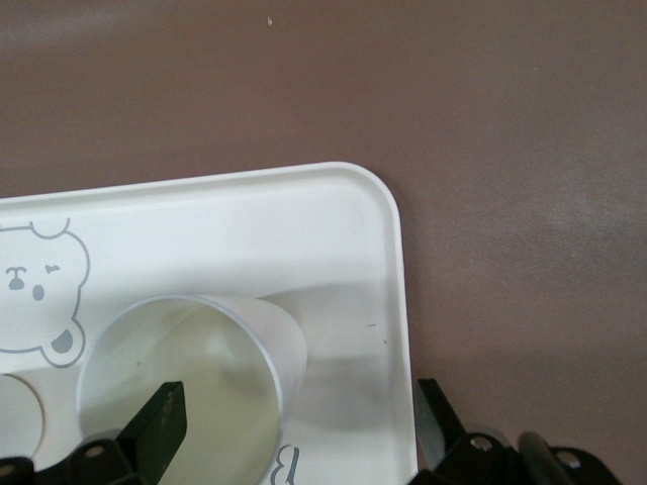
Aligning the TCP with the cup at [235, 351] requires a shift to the left.
